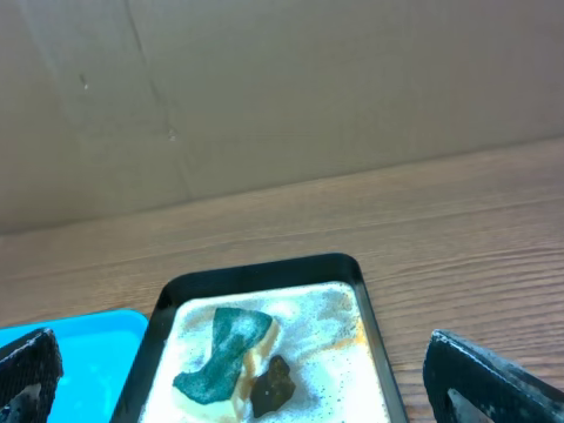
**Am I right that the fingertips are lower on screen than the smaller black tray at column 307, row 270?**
Yes.

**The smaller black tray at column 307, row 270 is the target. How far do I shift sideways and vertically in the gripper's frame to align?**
Go 2 inches right and 5 inches down.

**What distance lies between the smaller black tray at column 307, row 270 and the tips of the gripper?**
Around 11 inches to the smaller black tray.

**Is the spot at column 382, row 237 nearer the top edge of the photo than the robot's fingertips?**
Yes.

